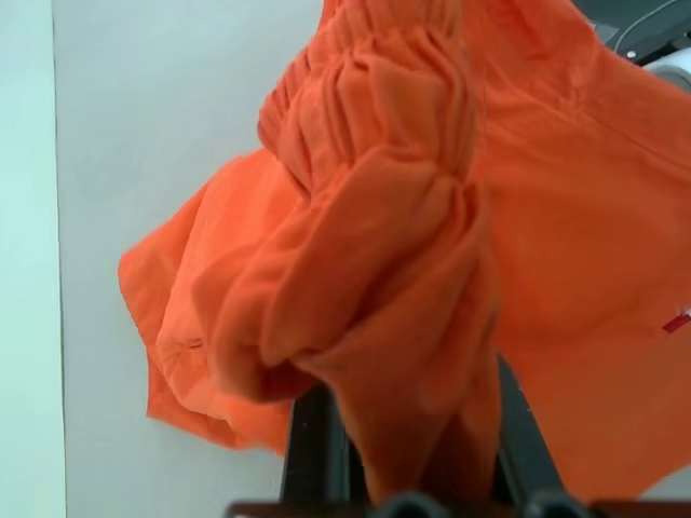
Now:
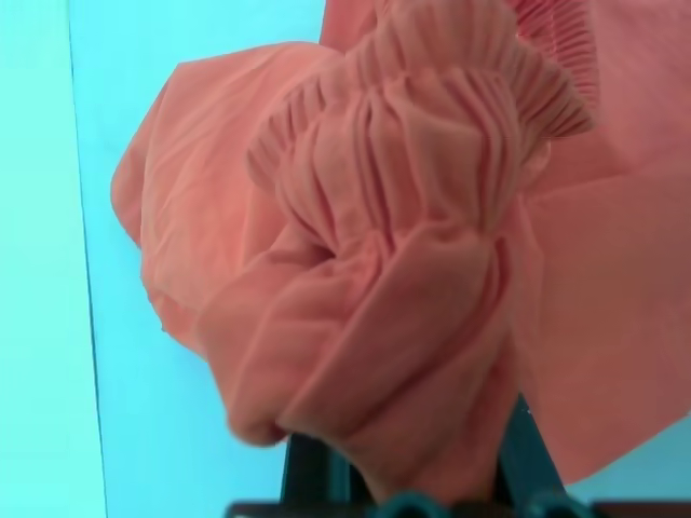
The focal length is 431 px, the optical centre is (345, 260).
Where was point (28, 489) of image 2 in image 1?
out of view
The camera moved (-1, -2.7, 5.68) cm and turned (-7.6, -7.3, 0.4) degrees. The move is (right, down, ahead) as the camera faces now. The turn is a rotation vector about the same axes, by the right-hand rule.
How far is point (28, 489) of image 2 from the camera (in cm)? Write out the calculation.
In image 1: out of view, so can't triangulate
Depth by eye: about 26.2 cm
